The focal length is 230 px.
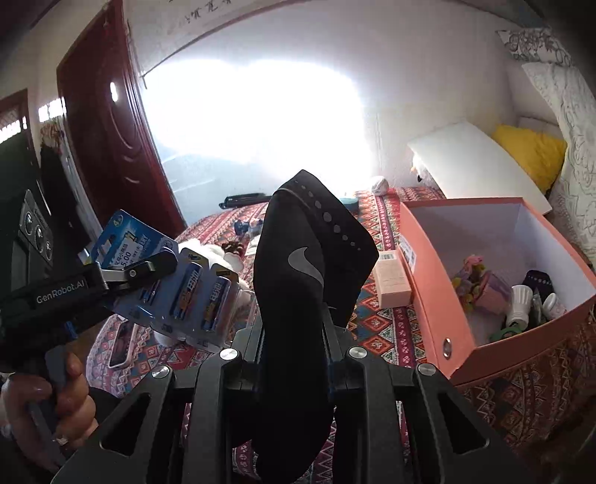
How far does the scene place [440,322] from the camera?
242 millimetres

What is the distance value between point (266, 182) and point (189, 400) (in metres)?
0.98

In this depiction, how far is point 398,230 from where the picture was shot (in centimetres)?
55.3

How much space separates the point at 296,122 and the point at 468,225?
712mm

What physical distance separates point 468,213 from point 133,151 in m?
1.71

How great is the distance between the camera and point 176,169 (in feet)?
3.31

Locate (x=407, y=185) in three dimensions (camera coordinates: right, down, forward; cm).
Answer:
(47.2, -27.9, 83.8)

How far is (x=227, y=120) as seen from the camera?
32.69 inches

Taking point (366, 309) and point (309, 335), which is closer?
point (309, 335)

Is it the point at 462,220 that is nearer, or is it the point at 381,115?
the point at 462,220

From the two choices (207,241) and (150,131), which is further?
(150,131)

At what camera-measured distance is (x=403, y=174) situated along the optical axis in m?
0.82

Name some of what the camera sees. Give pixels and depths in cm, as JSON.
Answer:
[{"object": "beige carton", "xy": [392, 282], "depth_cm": 36.9}, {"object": "open orange box", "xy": [428, 282], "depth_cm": 29.2}, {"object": "black sock", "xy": [306, 268], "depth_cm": 10.9}]

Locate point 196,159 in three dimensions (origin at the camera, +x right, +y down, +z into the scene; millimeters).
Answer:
(-459, -447, 961)

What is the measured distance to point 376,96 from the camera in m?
0.67

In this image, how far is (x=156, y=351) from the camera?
392 millimetres

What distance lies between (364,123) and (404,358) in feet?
2.63

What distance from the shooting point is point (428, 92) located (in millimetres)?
597
